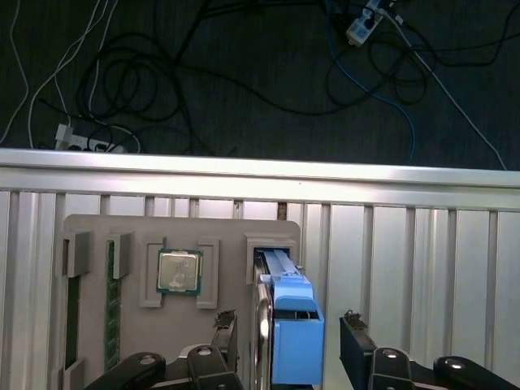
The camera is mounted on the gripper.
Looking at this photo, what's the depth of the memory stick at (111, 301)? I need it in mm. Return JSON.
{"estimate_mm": 260}
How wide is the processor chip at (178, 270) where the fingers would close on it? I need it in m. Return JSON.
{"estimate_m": 0.035}
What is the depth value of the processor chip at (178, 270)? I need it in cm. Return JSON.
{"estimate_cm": 26.7}
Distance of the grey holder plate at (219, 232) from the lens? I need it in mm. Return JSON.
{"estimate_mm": 282}
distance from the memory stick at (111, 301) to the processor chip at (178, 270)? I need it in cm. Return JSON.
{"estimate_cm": 5.8}
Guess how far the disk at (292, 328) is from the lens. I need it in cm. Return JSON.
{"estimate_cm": 13.1}
